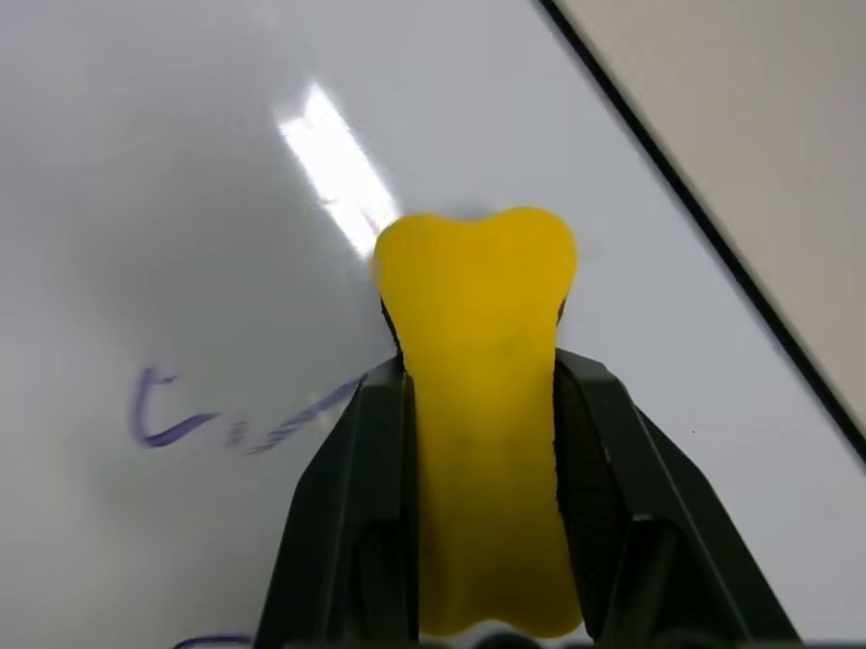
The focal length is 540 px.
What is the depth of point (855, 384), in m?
0.12
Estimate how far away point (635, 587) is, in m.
0.06
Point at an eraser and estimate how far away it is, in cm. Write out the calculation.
Pixel: (474, 407)
Edges: (475, 221), (479, 621)
Span in the image = √((479 − 475)² + (621 − 221)²) = 400 px
Real span ≈ 6.3 cm
Depth = focal length × real span / span in the image = 540 × 6.3 / 400 = 8.5 cm
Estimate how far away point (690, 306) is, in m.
0.11
